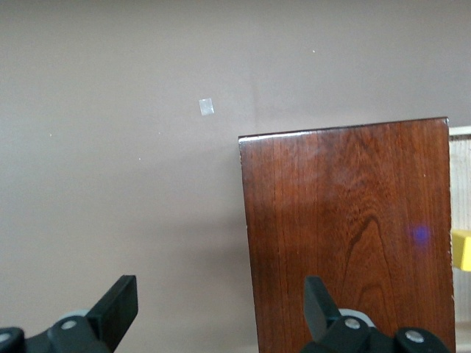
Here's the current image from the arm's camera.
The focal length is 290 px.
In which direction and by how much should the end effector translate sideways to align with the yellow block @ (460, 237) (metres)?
Right by 0.332 m
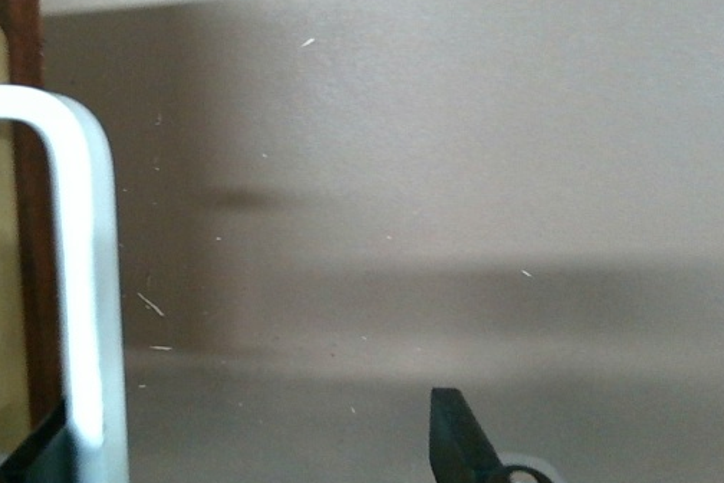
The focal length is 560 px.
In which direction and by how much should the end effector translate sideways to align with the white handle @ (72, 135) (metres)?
Left by 0.039 m
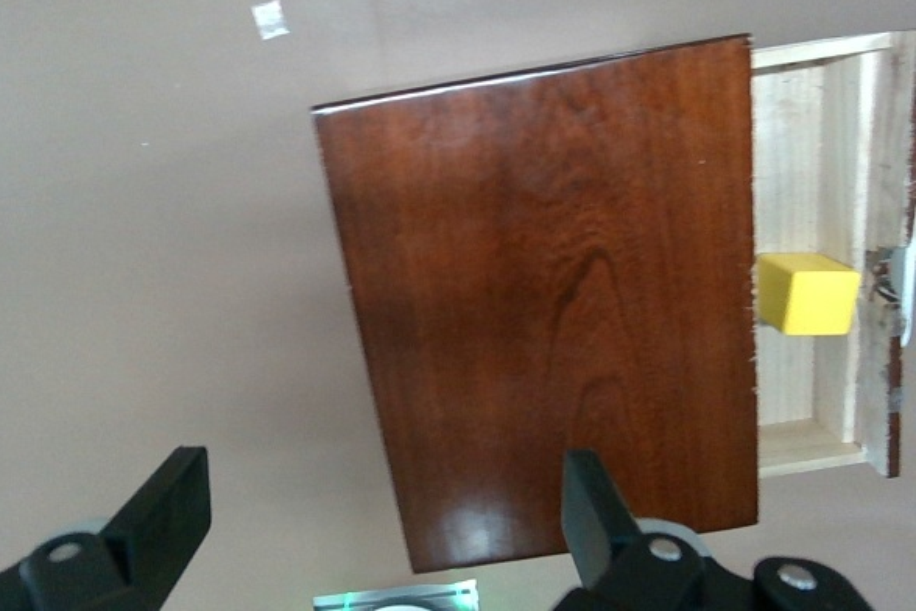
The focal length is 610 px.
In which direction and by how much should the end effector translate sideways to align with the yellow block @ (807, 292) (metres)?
Right by 0.284 m
